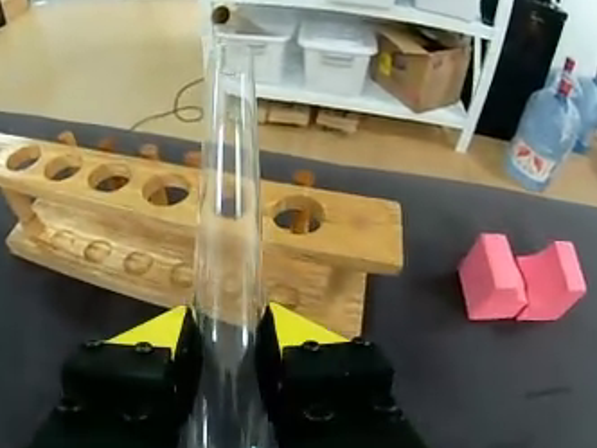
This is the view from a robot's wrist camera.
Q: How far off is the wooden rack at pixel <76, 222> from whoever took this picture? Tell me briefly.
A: The wooden rack at pixel <76, 222> sits about 225 millimeters away.
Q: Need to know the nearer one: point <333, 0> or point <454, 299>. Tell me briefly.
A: Point <454, 299> sits closer.
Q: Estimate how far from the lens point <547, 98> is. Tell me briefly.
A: Around 1250 millimeters.
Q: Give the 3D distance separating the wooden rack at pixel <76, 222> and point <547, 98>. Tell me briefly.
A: 1636 millimeters
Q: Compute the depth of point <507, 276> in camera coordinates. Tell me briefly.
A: The depth is 206 millimeters.
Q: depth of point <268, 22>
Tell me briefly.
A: Depth: 1414 millimeters.
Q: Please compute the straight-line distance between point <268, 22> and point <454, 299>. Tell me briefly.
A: That's roughly 1486 millimeters.
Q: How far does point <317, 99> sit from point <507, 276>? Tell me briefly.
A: Around 1373 millimeters.
